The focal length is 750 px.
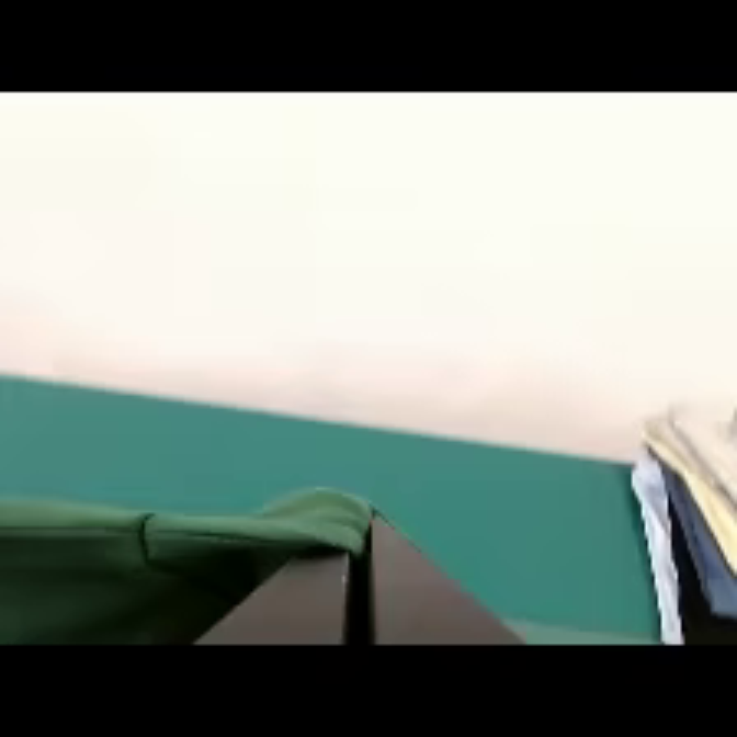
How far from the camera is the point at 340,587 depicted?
0.123 metres

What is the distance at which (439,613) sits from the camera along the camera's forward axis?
4.38 inches

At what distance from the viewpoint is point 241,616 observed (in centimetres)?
11.2

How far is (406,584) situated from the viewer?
0.122 m

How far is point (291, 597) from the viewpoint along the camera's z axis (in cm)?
11.8

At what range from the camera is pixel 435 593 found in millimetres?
118

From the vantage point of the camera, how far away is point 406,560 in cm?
13.2
